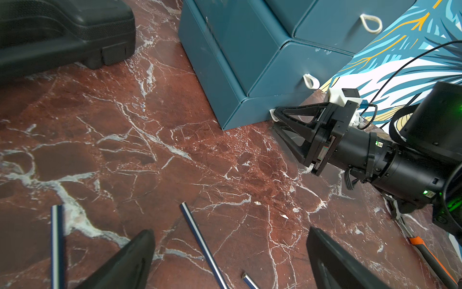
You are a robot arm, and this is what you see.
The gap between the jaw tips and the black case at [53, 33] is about 26 centimeters.
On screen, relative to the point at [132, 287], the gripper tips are higher.
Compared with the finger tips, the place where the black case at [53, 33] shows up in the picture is higher.
